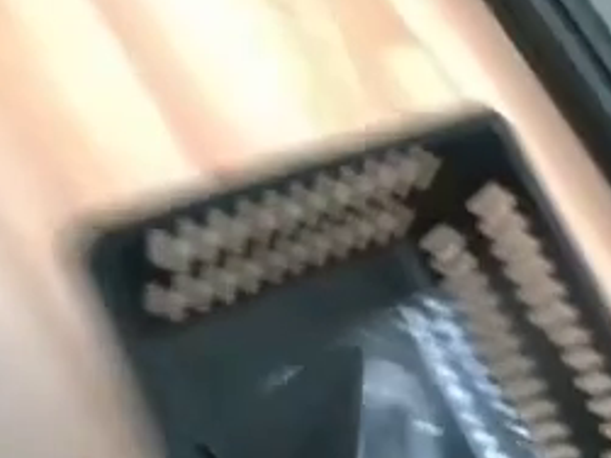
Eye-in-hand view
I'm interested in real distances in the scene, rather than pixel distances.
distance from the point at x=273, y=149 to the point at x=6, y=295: 3.3 inches.
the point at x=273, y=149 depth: 9.6 inches.
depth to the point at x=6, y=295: 8.2 inches.
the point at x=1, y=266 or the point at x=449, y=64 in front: The point at x=1, y=266.
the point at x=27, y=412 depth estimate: 7.8 inches.
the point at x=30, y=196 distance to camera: 8.7 inches.
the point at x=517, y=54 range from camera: 11.4 inches.
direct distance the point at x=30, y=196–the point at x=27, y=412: 2.2 inches.
